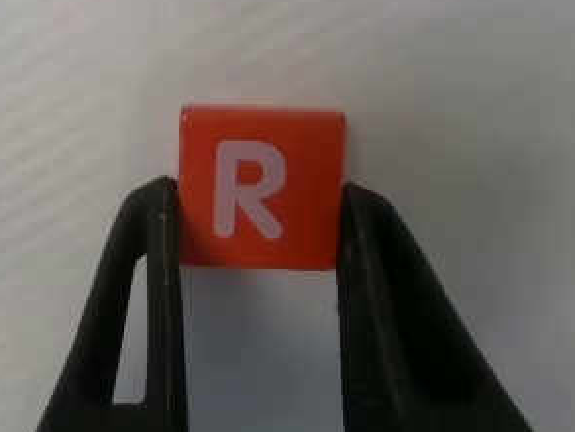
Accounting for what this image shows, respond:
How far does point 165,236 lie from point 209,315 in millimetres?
35

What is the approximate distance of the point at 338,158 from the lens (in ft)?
0.38

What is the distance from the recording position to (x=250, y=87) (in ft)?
0.41

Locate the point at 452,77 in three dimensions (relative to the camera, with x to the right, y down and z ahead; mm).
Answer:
(31, -27, 129)

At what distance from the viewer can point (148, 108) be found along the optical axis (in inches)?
4.87

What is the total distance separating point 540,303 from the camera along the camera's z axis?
0.14 m

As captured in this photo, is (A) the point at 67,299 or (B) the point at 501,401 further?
(A) the point at 67,299

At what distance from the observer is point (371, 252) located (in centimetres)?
10.3

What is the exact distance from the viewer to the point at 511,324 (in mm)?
143

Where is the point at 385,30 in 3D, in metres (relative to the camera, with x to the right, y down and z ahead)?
(0.018, -0.035, 0.125)

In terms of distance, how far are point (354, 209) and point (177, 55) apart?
4.5cm

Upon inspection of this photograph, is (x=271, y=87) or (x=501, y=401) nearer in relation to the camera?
(x=501, y=401)

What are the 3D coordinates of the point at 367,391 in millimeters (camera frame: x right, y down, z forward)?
(11, 25, 93)

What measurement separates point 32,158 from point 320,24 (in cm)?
6.3

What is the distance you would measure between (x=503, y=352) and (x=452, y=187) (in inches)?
1.53

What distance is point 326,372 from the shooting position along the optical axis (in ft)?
0.46

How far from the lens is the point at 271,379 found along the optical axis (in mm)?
140

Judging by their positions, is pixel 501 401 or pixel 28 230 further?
pixel 28 230

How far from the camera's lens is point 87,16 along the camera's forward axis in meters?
0.12

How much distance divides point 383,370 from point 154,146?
2.57 inches

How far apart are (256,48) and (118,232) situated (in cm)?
4.5
